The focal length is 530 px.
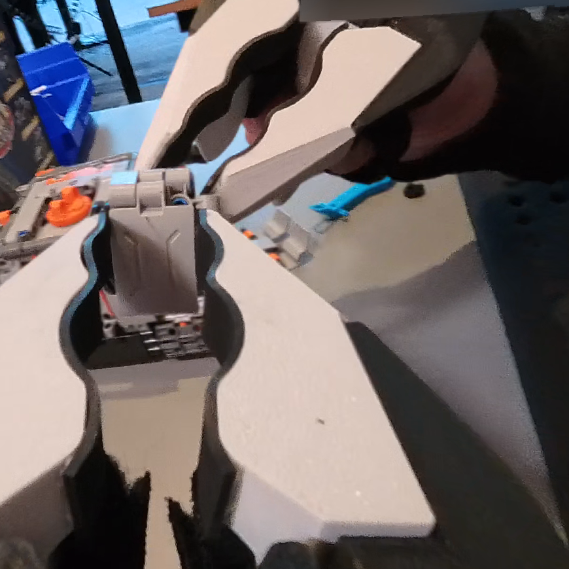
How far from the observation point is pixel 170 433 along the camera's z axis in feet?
1.028

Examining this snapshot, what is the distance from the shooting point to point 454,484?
0.075m

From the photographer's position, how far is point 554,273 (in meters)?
0.352

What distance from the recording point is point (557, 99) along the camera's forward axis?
0.953ft

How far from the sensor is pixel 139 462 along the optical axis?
30.1 cm

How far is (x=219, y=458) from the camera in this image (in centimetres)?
7.1

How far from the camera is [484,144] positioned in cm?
29.6
